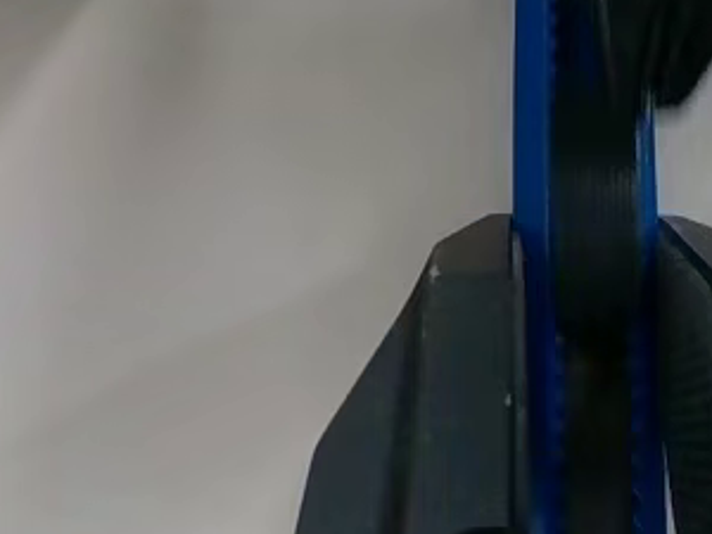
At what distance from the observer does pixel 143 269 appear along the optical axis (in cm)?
12.6

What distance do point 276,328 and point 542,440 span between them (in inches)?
1.71

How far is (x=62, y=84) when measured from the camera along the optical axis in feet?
0.435

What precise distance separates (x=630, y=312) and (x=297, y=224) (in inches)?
1.96

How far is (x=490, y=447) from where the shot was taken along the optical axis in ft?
0.208

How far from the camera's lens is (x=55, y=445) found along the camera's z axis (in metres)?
0.123

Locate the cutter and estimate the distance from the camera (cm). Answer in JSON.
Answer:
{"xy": [537, 43], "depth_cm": 9.2}

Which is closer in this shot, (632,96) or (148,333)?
(632,96)

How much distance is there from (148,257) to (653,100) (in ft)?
0.222

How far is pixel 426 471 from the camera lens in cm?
6.3

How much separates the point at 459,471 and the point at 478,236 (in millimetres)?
30

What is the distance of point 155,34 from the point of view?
132 millimetres

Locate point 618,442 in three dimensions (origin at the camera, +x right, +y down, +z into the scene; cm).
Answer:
(2.5, 1.7, 8.7)

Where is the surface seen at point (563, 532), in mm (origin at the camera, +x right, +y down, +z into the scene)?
(19, 25, 87)

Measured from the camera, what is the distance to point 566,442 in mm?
87

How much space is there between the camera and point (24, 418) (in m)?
0.125

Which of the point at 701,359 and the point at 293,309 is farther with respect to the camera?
the point at 293,309
